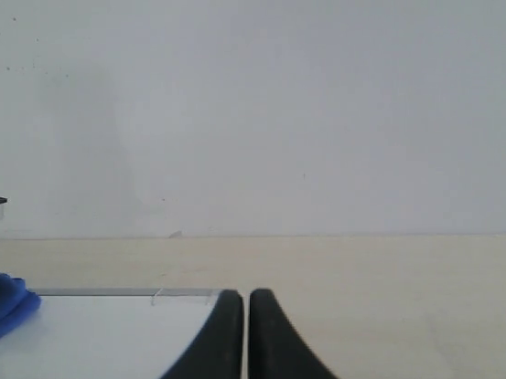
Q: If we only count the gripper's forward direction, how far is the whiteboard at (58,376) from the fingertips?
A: approximately 244 mm
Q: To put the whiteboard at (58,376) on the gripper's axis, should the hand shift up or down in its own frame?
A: down
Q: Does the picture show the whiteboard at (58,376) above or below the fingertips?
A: below
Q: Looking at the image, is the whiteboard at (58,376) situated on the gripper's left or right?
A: left
